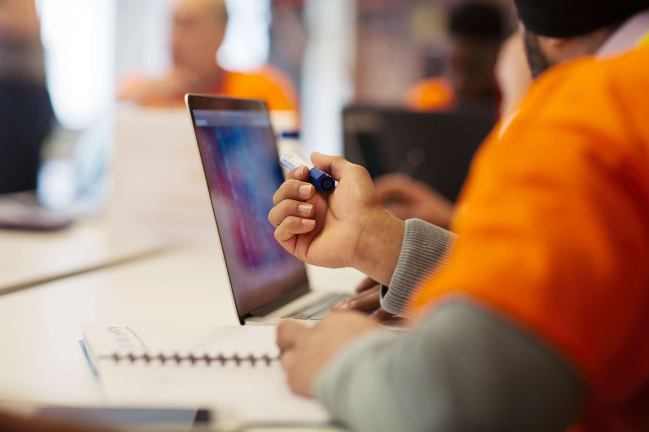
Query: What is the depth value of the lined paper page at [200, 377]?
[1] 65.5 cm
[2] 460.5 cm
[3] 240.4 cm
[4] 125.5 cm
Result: 1
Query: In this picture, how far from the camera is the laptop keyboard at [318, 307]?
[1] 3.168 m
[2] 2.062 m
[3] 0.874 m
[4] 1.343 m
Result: 3
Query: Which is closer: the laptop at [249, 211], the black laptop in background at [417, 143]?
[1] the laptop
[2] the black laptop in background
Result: 1
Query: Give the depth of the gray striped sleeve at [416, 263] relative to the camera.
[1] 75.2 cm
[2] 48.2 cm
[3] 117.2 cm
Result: 1
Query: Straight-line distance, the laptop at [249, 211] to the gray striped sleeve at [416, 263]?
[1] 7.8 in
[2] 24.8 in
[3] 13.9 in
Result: 1
